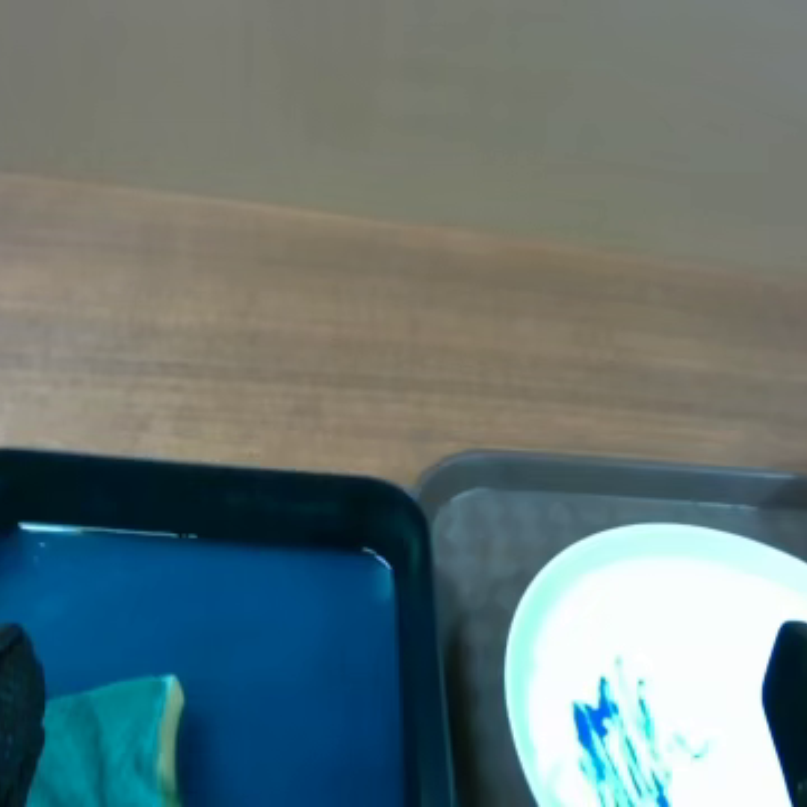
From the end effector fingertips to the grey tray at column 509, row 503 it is 265 millimeters.
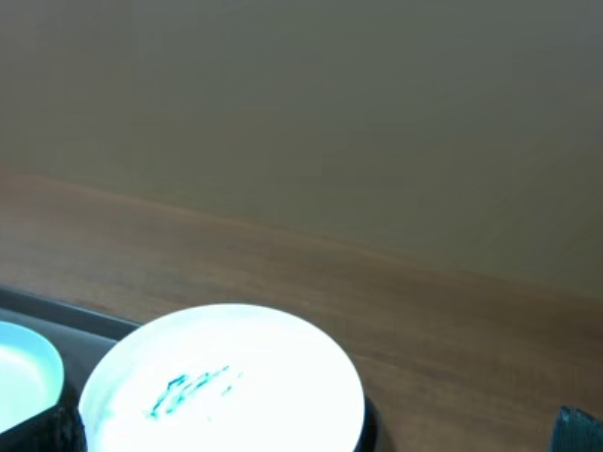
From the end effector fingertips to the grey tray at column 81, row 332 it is 370 millimeters.
